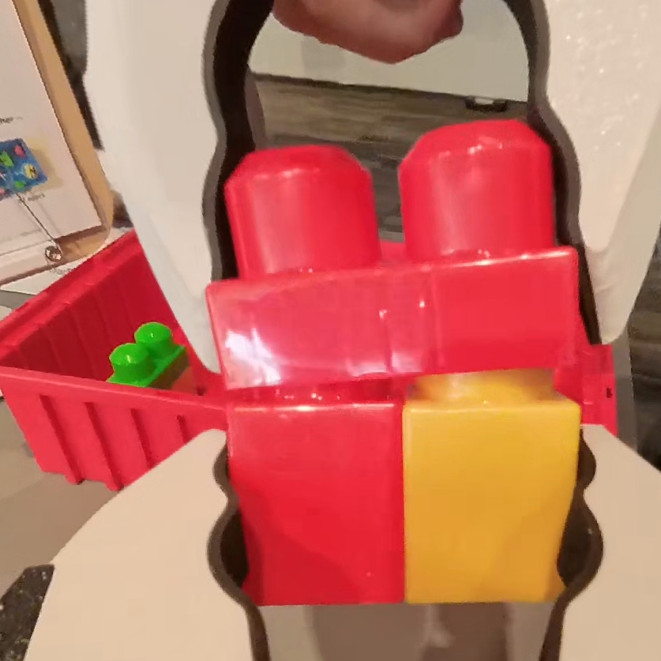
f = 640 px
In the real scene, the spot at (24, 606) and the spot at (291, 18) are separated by 5.7 in, point to point.
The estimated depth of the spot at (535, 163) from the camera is 4.3 in.
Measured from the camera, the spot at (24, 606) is 3.2 in away.
